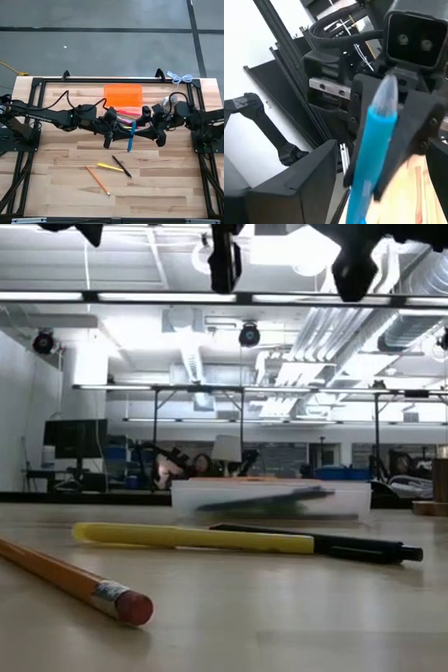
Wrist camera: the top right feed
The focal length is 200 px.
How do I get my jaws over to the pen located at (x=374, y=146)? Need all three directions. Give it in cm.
Travel 0 cm to the left, 1 cm up and 1 cm back.
